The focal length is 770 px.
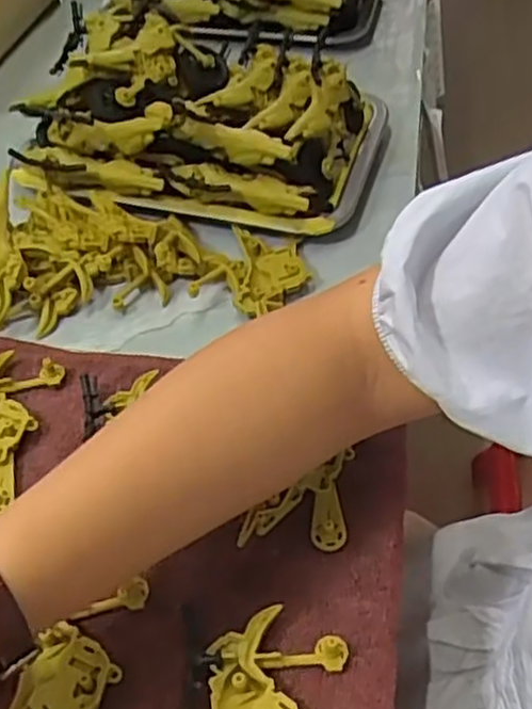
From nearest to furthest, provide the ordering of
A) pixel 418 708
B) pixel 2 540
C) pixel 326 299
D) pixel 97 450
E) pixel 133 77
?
pixel 2 540
pixel 97 450
pixel 326 299
pixel 418 708
pixel 133 77

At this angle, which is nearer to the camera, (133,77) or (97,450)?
(97,450)

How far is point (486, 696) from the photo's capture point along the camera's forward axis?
14.50 inches

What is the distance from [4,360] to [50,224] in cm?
10.9

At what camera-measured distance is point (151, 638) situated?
0.324 meters

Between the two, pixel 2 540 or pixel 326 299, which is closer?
pixel 2 540

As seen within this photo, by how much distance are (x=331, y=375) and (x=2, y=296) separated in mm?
236

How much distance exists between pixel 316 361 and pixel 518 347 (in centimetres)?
7.9

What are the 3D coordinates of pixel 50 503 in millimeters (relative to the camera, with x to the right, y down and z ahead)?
(-76, 53, 266)

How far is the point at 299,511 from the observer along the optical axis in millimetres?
365

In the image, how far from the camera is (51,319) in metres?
0.470

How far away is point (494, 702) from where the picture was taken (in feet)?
1.175

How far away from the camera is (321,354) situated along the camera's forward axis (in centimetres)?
31.5

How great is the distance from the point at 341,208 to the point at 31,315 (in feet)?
0.700

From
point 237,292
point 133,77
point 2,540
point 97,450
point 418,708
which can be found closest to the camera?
point 2,540

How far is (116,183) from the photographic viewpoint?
0.524 m

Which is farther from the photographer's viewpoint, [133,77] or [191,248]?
[133,77]

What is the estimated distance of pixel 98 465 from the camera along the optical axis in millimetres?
279

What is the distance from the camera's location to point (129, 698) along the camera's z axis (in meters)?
0.304

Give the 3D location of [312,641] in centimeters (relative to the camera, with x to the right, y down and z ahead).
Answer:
(2.0, 12.4, 32.3)

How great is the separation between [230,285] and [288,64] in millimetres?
183

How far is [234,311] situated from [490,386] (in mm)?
215

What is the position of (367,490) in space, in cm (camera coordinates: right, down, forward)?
(5.0, 6.7, 37.3)
